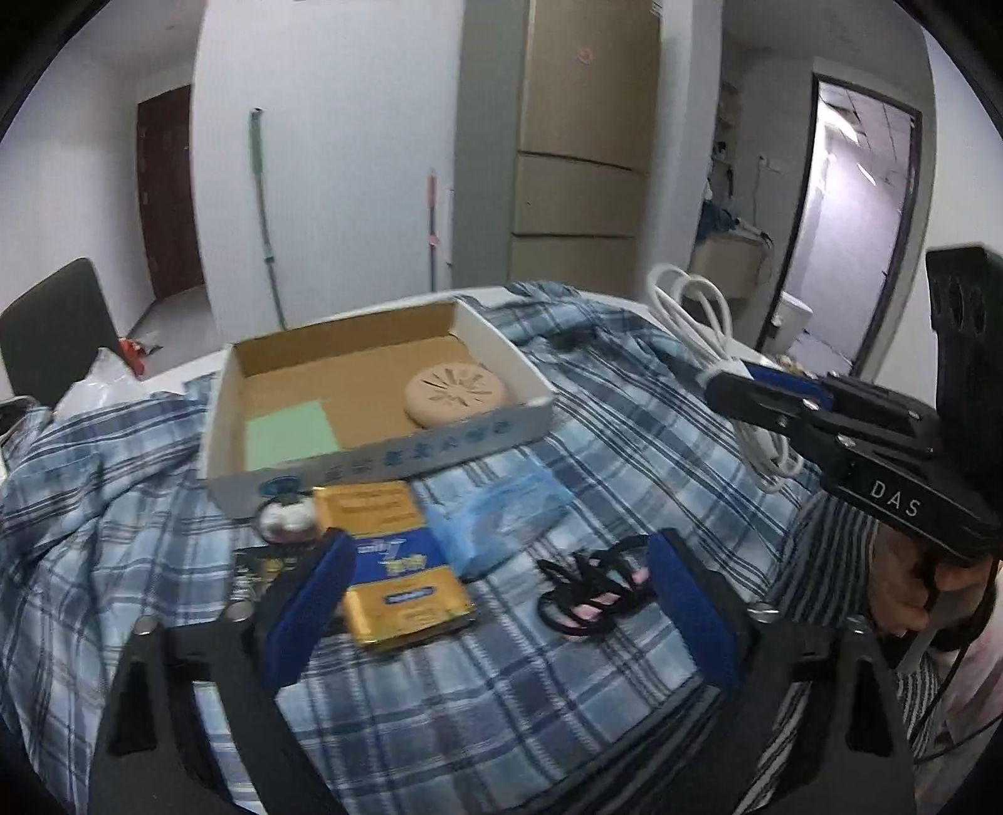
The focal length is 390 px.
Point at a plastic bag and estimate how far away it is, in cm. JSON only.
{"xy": [486, 527], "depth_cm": 19.2}
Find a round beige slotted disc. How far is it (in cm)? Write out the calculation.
Pixel: (451, 392)
Opposite edges: (404, 407), (496, 376)
Size in pixels = sqrt((496 - 404)^2 + (407 - 376)^2) = 97 px
Actual size: about 8.0 cm
Distance = focal length * actual size / size in pixels = 390 * 8.0 / 97 = 32.2 cm
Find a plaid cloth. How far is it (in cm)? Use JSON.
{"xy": [503, 714], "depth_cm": 13.4}
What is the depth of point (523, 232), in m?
1.02
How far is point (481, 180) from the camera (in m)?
1.08
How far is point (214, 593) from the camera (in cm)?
16.0
